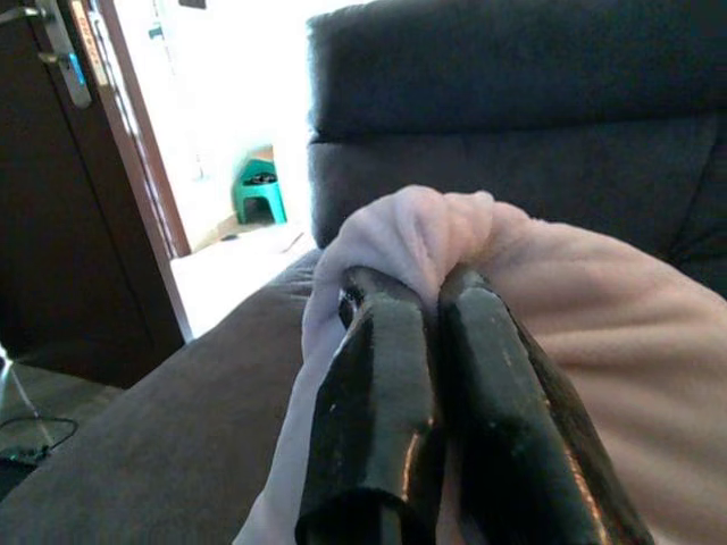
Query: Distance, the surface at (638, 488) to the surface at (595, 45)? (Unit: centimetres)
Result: Estimated: 62.0 centimetres.
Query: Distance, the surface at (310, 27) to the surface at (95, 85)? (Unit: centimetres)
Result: Estimated: 52.4 centimetres.
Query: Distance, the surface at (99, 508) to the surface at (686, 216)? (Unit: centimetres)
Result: Estimated: 68.4 centimetres.
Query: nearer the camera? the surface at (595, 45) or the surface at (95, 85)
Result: the surface at (595, 45)
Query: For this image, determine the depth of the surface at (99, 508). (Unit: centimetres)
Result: It's about 32.7 centimetres away.
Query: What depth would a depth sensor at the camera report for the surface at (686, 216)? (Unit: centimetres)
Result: I'd estimate 57.0 centimetres.
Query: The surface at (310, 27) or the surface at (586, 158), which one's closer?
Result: Going with the surface at (586, 158).
